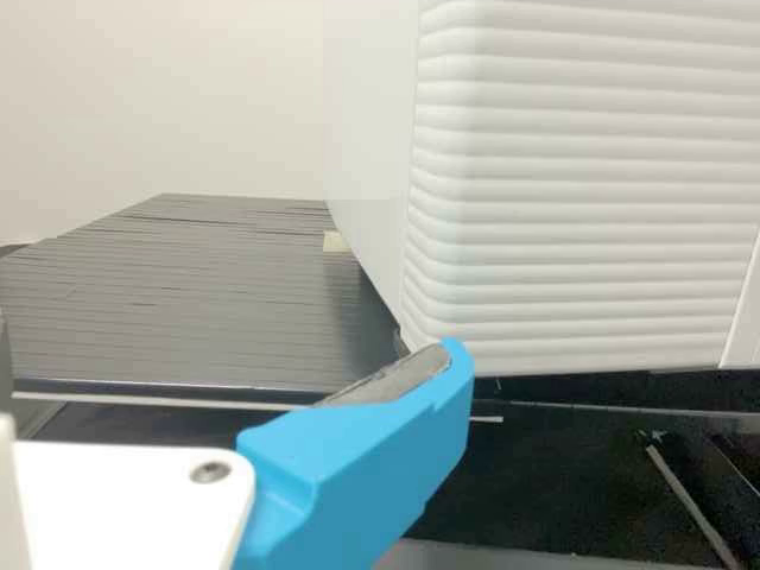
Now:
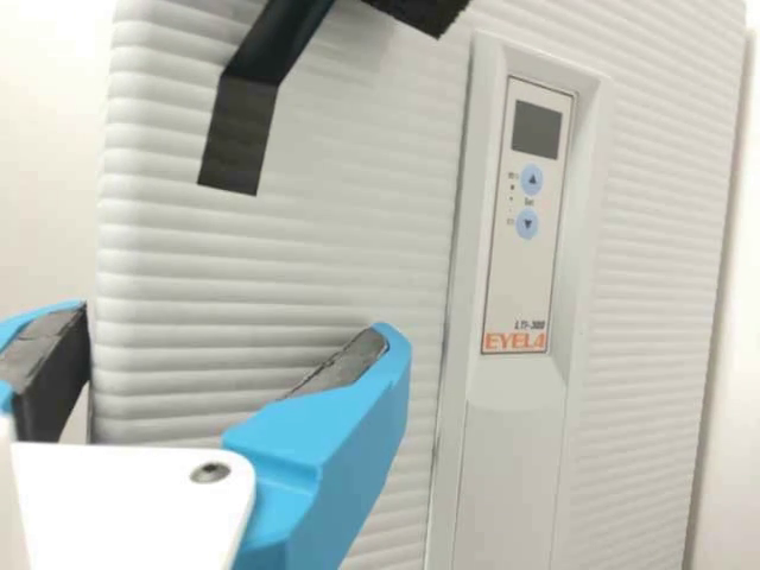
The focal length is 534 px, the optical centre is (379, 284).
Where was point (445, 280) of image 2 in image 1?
out of view
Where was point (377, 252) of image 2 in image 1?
out of view
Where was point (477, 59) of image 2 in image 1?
out of view
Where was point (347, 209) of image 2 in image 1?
out of view
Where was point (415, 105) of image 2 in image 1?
out of view
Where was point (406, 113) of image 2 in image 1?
out of view
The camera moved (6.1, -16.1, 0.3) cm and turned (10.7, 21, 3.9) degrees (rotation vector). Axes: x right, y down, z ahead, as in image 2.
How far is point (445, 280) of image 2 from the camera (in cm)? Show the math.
Match in image 1: out of view, so can't triangulate
Depth by eye ≈ 13.4 cm
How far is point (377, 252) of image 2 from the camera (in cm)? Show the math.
Match in image 1: out of view, so can't triangulate
Depth by eye ≈ 12.3 cm
